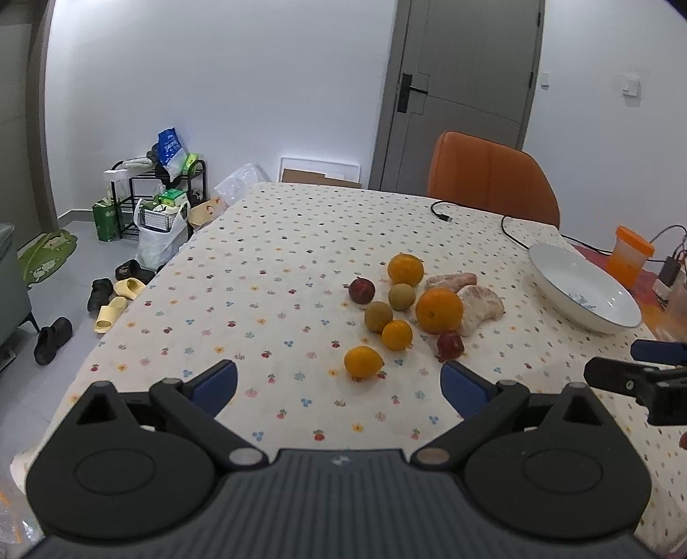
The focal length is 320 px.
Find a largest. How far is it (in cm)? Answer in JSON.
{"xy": [439, 311], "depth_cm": 26.8}
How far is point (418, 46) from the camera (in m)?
1.33
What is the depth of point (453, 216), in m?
0.58
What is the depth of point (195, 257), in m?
0.34
